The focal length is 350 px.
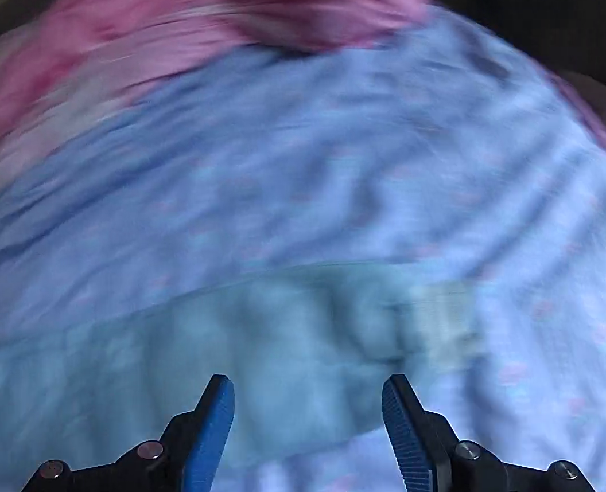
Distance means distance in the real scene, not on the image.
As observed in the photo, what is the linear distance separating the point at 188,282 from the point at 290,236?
0.107 meters

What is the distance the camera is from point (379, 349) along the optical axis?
0.249 meters

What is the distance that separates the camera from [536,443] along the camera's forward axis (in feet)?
0.647

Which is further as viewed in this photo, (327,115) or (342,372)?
(327,115)

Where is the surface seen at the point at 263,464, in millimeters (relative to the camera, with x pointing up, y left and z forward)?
(-169, 31, 238)

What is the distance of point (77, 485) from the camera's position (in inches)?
2.25

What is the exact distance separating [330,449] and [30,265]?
0.442m

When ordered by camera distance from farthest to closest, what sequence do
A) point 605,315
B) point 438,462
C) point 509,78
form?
point 509,78, point 605,315, point 438,462

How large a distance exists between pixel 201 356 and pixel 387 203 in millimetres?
207

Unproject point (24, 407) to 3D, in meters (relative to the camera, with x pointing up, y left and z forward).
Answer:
(-0.159, 0.296, 0.258)

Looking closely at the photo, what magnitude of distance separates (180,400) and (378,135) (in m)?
0.317

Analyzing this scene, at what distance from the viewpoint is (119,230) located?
37.4 cm

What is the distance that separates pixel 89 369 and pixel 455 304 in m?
0.327

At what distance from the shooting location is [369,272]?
0.281m

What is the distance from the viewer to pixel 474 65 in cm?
40.3

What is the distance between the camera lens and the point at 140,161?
1.314 feet

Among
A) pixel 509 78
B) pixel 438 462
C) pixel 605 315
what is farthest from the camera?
pixel 509 78

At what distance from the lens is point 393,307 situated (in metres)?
0.268

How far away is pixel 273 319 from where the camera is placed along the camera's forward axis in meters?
0.263

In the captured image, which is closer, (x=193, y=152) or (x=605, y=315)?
(x=605, y=315)

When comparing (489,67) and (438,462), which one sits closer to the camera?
(438,462)

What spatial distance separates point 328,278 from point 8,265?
478 millimetres

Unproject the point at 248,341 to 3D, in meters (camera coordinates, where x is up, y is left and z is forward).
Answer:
(-0.072, 0.042, 0.259)
